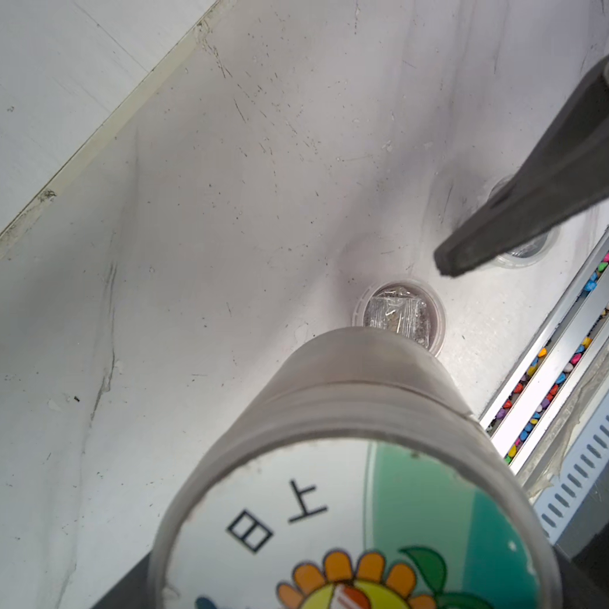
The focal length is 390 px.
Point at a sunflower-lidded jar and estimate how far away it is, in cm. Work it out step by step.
Location: (355, 562)
Edges: (166, 513), (532, 513)
Apparent span = 532 - 166 = 366 px
Real span ~ 7.0 cm
Depth = focal length * real span / apparent span = 390 * 7.0 / 366 = 7.5 cm
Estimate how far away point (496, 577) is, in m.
0.074
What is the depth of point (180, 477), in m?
0.322
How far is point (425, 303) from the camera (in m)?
0.291
